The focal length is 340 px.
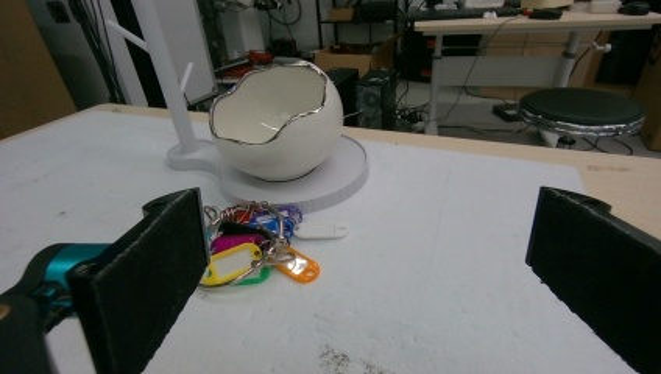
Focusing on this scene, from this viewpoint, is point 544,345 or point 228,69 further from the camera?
point 228,69

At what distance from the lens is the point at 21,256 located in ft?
0.978

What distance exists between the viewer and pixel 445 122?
6.643ft

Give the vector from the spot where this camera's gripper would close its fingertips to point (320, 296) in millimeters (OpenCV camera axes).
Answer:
(-16, 71, 125)

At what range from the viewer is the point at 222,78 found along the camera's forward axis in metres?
2.504

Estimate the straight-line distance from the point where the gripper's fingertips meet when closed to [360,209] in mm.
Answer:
209

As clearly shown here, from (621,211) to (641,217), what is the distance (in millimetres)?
17

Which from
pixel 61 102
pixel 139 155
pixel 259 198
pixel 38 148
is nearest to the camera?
pixel 259 198

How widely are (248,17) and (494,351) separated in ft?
10.228

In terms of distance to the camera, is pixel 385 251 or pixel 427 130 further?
pixel 427 130

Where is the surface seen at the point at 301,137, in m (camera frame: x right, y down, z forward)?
(-0.025, -0.043, 0.298)

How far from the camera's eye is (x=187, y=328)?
0.734ft

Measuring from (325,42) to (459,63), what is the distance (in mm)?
1780

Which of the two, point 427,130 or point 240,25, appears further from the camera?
point 240,25

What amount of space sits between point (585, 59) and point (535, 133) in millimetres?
449

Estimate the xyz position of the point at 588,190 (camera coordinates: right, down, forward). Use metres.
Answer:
(0.252, 0.004, 0.328)

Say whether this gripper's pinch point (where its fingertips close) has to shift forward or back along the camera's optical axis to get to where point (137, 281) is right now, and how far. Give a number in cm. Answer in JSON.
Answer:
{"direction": "back", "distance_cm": 4.9}

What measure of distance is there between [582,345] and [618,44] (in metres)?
2.316

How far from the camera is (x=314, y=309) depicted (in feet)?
0.753

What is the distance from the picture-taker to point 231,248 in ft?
0.850

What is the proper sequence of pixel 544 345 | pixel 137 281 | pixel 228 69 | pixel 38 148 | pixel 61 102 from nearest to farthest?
pixel 137 281
pixel 544 345
pixel 38 148
pixel 61 102
pixel 228 69

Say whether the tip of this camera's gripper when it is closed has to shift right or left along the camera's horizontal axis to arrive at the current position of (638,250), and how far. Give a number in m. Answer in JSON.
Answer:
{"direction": "right", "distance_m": 0.048}

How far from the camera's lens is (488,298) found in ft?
0.742

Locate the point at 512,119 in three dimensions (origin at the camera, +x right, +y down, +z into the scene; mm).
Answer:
(1055, -390, 1957)

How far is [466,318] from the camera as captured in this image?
0.214 metres

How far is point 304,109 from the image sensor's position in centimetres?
37.4

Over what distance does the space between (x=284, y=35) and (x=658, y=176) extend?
326.3 centimetres
